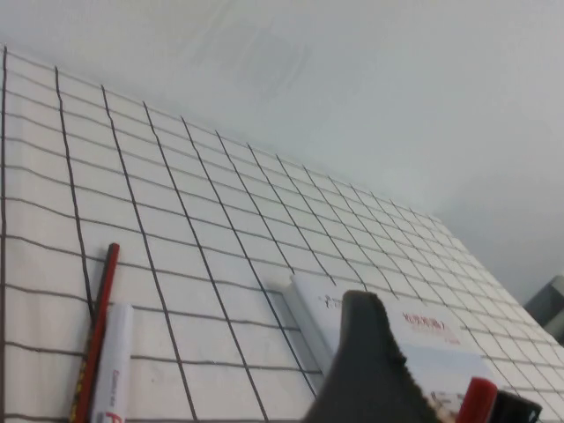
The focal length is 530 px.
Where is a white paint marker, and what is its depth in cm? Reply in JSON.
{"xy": [112, 383], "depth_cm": 24.9}
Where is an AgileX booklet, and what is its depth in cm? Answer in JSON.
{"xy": [443, 361], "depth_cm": 44.7}
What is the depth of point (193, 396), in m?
0.288
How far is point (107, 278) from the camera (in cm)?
31.4
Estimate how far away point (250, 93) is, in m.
0.644
